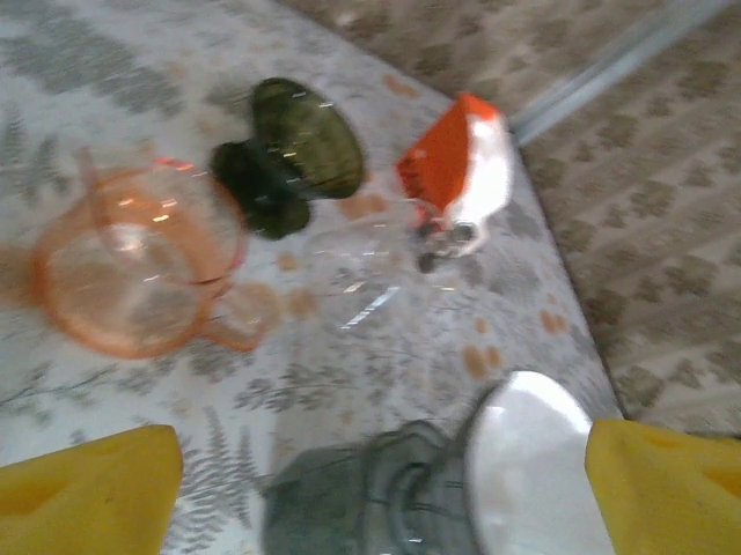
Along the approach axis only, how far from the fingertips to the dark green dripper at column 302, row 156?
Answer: ~32.3 centimeters
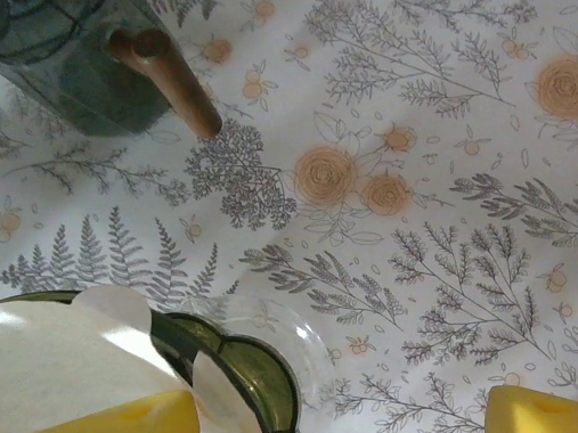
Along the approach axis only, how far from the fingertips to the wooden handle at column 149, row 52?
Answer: ~15.5 centimeters
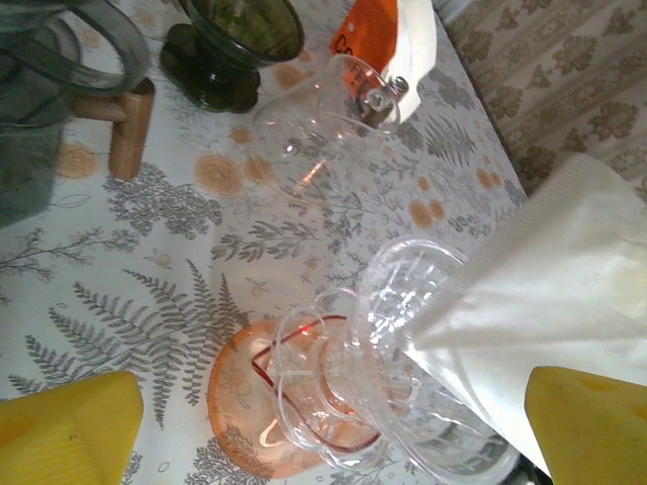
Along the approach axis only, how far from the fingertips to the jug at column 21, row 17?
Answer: ~6.9 centimeters
